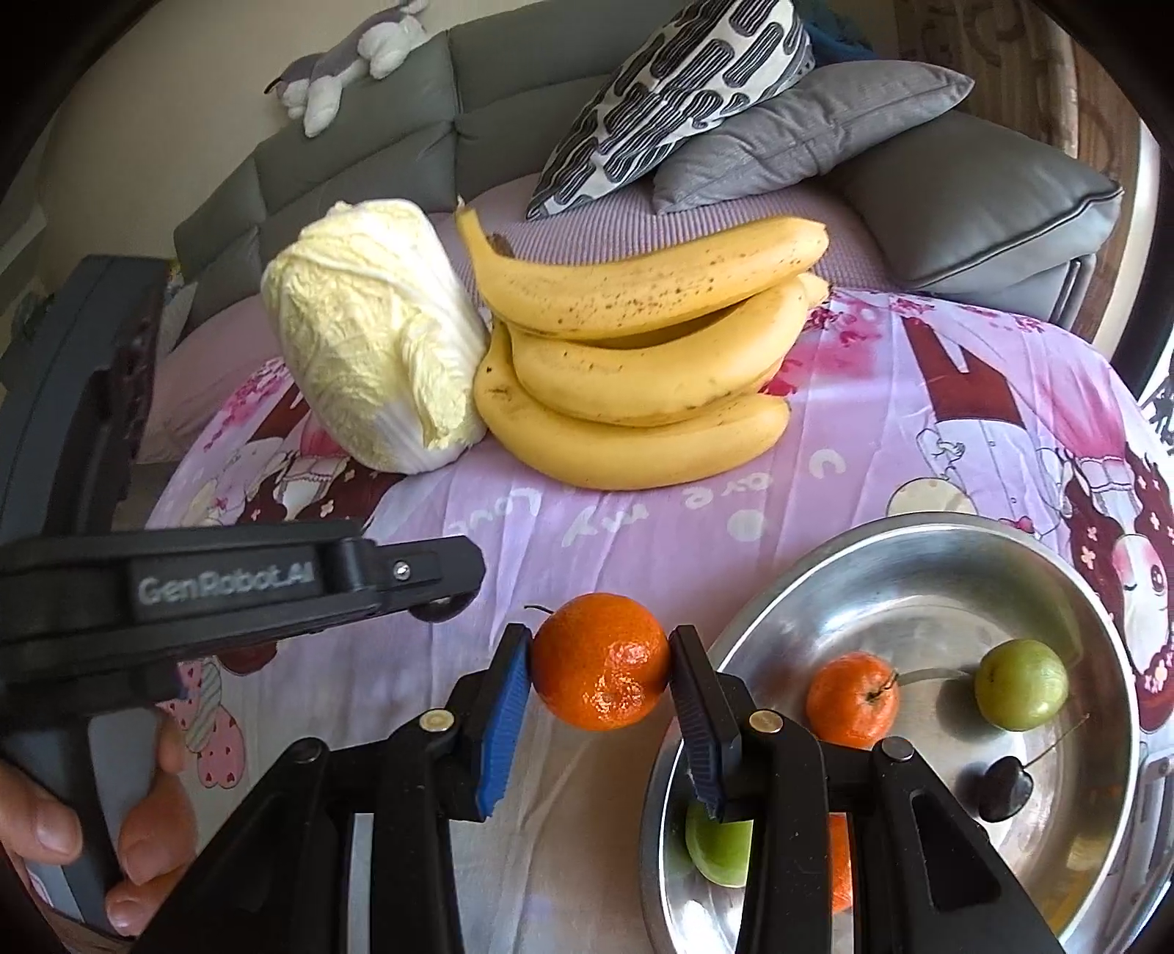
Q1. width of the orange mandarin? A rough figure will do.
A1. 36 mm.

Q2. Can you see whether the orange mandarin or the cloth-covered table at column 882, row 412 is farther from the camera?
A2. The cloth-covered table.

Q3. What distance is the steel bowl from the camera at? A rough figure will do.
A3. 158 mm.

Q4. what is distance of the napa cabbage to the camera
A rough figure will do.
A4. 175 mm.

